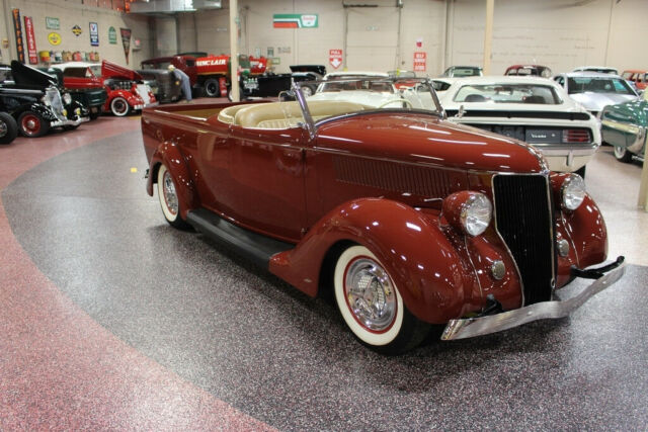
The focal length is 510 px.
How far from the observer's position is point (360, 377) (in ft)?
8.04

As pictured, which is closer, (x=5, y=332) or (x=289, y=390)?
(x=289, y=390)

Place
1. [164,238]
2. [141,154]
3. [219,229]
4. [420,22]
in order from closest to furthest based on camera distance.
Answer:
[219,229], [164,238], [141,154], [420,22]

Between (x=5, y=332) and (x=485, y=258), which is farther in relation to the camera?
(x=5, y=332)

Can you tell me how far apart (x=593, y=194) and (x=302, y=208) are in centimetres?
445

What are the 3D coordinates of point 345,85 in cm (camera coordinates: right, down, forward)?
(15, -91, 357)

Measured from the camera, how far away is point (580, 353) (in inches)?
104

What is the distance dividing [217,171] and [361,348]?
194 centimetres

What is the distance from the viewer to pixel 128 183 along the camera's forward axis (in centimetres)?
666

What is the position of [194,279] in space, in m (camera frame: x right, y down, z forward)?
(-0.92, 0.45, 3.64)

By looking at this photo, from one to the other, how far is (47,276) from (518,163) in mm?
3249

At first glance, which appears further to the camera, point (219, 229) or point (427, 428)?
point (219, 229)

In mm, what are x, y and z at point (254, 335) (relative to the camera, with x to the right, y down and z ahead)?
(-389, 670, 2865)

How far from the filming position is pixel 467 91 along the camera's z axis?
7285mm

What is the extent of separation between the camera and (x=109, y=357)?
8.66ft

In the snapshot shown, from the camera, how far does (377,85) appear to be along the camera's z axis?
3730mm

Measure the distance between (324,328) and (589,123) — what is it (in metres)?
4.60

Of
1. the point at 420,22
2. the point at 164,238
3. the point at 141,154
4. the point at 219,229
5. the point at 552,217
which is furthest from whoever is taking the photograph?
the point at 420,22

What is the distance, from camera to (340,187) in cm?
299

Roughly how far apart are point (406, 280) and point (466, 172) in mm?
671

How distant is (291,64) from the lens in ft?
75.5

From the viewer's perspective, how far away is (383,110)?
337cm

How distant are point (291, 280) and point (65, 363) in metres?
1.24
